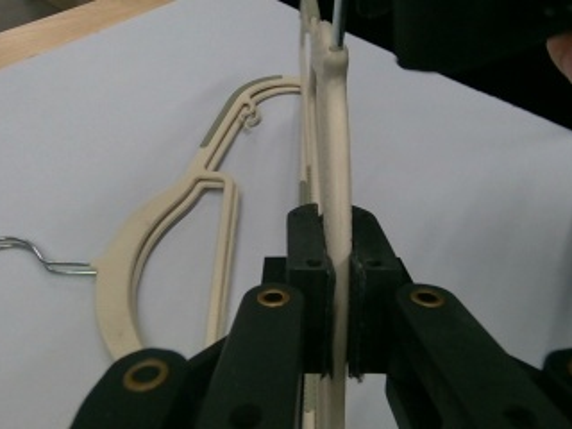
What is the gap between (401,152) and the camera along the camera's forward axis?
0.318 metres

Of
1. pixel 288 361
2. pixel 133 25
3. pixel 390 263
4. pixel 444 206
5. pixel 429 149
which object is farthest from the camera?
pixel 133 25

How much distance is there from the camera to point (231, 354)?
0.058 meters

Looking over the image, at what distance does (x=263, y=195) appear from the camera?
0.277 m

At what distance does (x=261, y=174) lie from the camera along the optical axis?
289 mm

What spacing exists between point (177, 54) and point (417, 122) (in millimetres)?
236

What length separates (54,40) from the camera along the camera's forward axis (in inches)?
15.95

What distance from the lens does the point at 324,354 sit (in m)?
0.083

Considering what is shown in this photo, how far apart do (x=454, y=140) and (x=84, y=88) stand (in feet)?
1.053

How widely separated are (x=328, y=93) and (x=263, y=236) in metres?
0.177

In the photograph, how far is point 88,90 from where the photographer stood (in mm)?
330

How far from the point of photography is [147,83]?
344 millimetres

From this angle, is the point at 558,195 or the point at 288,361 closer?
the point at 288,361

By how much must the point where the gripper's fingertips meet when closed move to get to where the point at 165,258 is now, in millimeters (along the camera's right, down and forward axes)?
(-84, 19, 126)

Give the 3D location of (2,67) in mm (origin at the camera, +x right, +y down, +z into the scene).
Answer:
(-271, -141, 370)

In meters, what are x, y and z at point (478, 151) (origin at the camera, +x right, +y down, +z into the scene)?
(0.164, -0.054, 0.329)

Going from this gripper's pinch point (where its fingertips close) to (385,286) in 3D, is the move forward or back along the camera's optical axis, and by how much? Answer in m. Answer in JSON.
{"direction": "back", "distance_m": 0.034}

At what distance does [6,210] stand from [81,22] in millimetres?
282

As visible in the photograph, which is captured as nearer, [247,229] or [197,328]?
[197,328]

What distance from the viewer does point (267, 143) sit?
310 mm

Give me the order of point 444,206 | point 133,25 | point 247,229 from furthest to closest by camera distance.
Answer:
point 133,25 → point 444,206 → point 247,229

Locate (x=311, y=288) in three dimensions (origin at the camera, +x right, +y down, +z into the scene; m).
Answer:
(0.005, 0.015, 0.080)

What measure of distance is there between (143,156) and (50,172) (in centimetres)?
6.3

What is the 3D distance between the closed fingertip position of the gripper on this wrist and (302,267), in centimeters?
3.4

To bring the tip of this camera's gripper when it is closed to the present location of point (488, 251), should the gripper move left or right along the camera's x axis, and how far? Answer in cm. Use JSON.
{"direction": "right", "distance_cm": 12.9}

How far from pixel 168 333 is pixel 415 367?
0.569 ft
